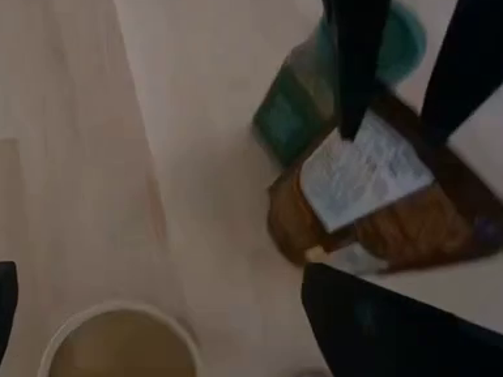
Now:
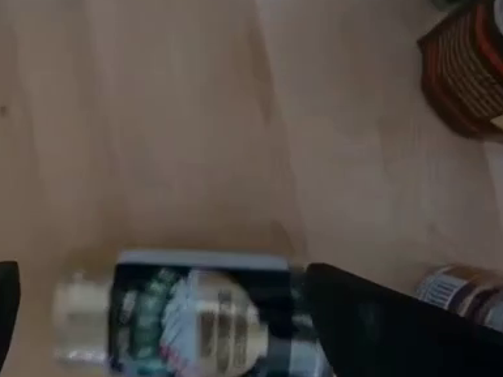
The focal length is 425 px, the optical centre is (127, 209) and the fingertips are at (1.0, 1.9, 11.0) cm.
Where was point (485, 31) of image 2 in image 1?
[297, 188]
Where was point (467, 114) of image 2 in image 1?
[292, 246]
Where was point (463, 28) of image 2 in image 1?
[289, 183]
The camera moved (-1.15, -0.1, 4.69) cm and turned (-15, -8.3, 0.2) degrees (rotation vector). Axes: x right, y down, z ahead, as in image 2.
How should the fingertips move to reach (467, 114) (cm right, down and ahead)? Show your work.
In image 1: (292, 246)
Lens distortion: small
Corrected for the turn = (292, 246) rotated by (15, 8.3, -0.2) degrees = (370, 132)
Disparity in x = 370 - 467 = -97 px
Pixels from centre = 370 - 127 = 243 px
Depth = (focal length * move right - pixels from centre * move ahead) / disparity = (425 * (-1.15) - 243 * 4.69) / (-97) = (-488.75 - 1139.67) / (-97) = -1628.42 / (-97) = 16.8 cm
Right of the camera: about 13.6 cm
Down from the camera: about -3.8 cm
From the fingertips = (right, down, depth) - fingertips = (13.6, -3.8, 16.8) - (1.0, 1.9, 11.0) = (12.6, -5.7, 5.8) cm
Between the fingers? no
